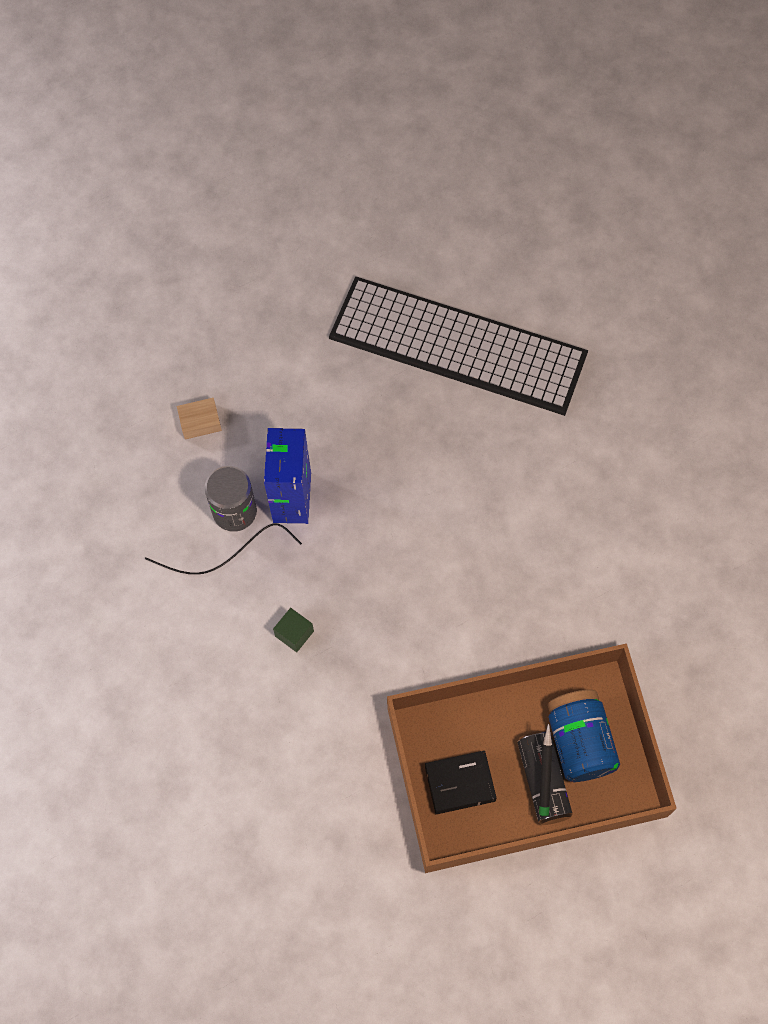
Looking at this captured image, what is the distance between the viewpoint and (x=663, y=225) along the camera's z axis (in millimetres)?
2495

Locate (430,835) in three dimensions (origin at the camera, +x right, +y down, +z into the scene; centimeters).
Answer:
(7.1, 49.2, 208.6)

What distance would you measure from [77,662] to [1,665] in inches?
4.78

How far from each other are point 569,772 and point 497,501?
0.480 metres

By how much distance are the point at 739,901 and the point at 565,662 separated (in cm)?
43.5

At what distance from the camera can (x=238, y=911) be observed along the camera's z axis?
2049mm

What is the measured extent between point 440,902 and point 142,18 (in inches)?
69.42

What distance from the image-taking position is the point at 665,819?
6.872 feet

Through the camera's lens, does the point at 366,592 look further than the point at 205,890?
Yes

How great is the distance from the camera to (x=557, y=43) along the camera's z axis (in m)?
2.652

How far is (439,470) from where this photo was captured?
2316 mm

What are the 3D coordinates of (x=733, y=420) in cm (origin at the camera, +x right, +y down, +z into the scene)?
(59.8, -15.6, 234.6)

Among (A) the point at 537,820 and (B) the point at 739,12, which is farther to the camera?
(B) the point at 739,12

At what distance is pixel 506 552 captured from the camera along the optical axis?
226.0 centimetres

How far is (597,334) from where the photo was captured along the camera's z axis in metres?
2.412

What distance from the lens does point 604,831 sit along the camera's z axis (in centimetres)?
208.4

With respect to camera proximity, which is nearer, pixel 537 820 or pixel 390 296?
pixel 537 820
